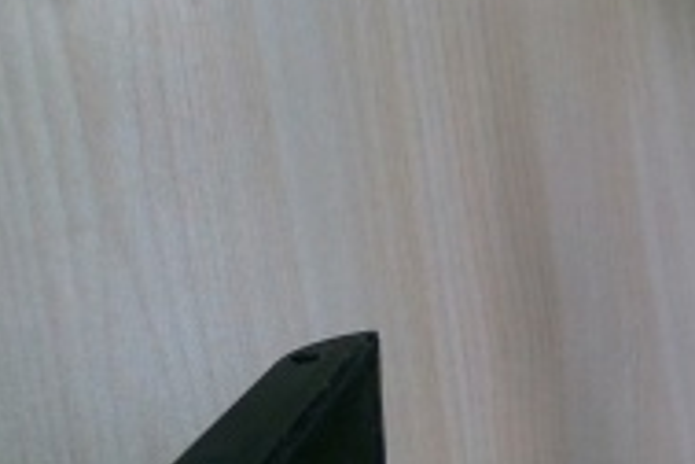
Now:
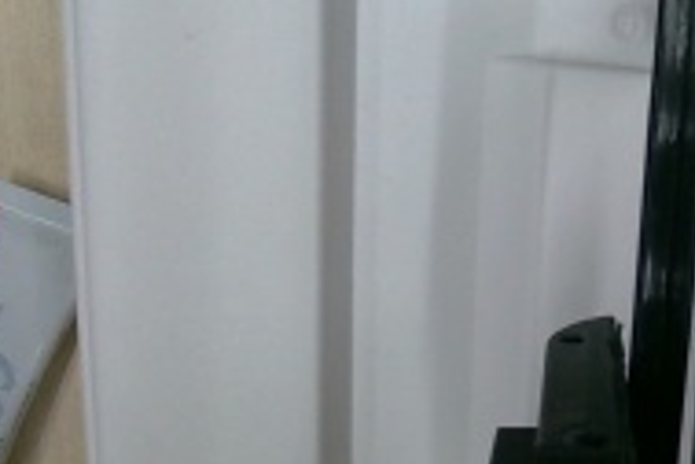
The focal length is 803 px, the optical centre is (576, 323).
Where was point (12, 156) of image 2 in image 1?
out of view
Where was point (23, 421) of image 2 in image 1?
out of view
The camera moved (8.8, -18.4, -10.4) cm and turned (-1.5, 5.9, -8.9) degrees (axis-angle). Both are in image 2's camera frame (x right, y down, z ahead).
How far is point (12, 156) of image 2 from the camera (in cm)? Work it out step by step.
Match in image 1: out of view, so can't triangulate
Estimated depth ≈ 23.4 cm
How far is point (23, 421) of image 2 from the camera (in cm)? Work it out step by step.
Match in image 1: out of view, so can't triangulate
Estimated depth ≈ 25.0 cm
